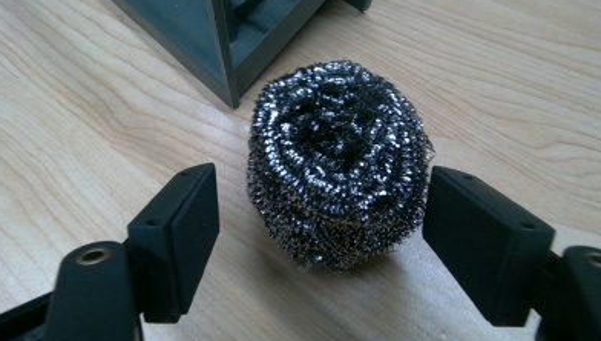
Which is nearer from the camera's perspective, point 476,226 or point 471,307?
point 476,226

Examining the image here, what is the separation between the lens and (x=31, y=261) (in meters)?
0.118

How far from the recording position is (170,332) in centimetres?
10.8

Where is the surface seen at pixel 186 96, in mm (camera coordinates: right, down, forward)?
(-53, -34, 153)

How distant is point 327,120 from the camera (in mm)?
81

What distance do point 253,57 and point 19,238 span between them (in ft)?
0.375

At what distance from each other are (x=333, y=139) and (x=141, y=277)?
5.1 cm

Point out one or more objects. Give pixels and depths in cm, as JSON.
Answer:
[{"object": "table", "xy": [62, 131], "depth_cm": 14.4}, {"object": "steel scourer", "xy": [339, 162], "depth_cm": 7.6}]

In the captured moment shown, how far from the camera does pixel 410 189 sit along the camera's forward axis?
0.076m

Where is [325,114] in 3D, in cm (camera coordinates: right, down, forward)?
(0.6, -1.4, 8.2)

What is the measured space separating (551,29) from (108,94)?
22.3 centimetres

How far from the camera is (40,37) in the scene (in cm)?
17.1

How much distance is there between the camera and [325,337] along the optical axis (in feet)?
0.354

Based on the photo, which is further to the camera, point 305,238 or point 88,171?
point 88,171

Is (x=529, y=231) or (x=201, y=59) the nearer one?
(x=529, y=231)

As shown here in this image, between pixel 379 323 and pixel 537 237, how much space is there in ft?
0.205

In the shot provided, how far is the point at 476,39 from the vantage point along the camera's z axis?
6.74 inches

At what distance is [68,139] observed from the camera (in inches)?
5.62
